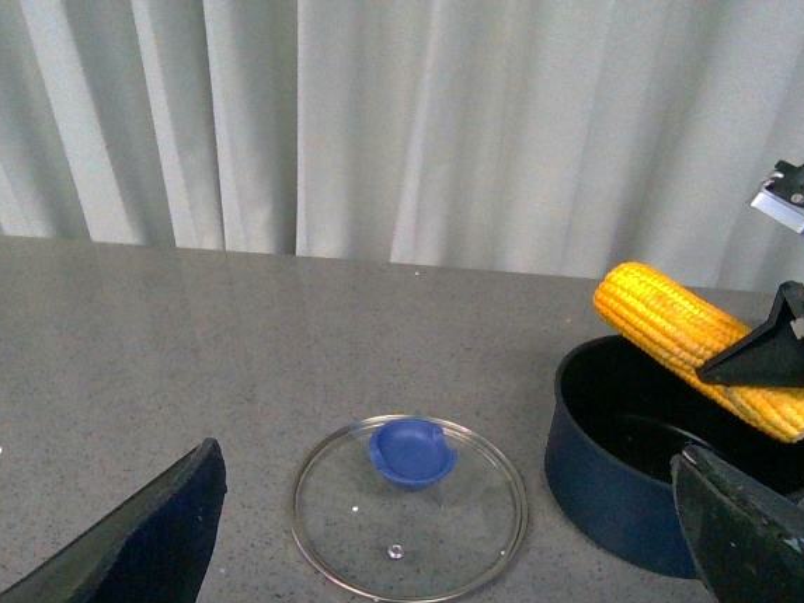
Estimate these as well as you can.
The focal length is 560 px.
- the lid located at (425, 539) est. width: 11.7 centimetres
- the lid located at (425, 539) real-world length: 16.6 centimetres
